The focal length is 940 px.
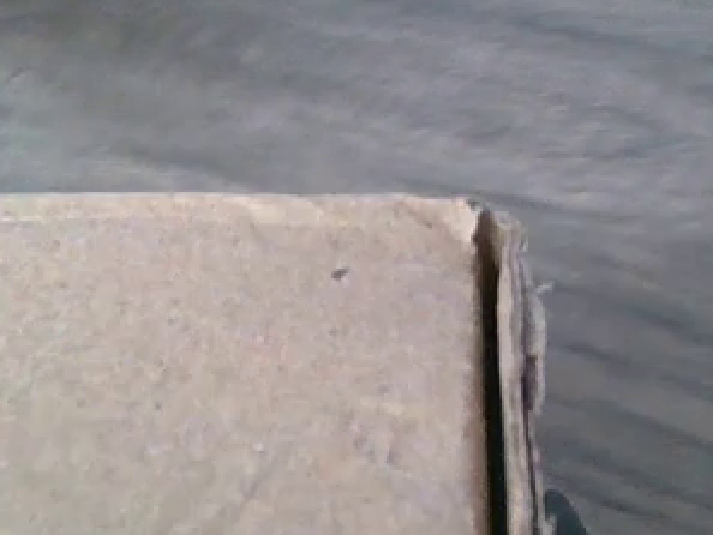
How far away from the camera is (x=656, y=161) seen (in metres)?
0.18

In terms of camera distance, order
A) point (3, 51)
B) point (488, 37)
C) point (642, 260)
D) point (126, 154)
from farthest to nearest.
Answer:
point (3, 51) → point (126, 154) → point (488, 37) → point (642, 260)

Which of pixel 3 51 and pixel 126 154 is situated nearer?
pixel 126 154

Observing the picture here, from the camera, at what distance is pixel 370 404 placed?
0.209 ft

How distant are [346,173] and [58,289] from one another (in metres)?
0.14

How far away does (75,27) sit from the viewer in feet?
0.94

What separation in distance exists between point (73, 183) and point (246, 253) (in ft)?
0.61

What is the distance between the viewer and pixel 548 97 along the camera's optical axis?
0.20 metres

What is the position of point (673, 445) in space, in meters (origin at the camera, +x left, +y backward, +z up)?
(-0.052, -0.151, -0.029)

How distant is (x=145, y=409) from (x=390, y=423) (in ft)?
0.06

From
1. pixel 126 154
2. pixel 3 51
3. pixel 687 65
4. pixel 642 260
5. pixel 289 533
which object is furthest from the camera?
pixel 3 51

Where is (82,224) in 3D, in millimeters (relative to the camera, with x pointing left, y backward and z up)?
(21, -74, 3)

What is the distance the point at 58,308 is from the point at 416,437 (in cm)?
2.8

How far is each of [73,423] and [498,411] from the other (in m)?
0.03

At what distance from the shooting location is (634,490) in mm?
149

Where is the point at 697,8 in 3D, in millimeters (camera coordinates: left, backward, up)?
(-77, -202, 59)

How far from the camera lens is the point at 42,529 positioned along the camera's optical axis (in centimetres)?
6.3

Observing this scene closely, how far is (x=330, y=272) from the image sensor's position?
0.07 metres

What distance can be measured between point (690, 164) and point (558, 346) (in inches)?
1.85

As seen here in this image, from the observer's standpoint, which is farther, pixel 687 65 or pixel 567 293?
pixel 687 65

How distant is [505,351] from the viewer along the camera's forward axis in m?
0.07

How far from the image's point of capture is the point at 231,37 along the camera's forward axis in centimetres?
25.8

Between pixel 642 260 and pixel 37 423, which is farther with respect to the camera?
pixel 642 260
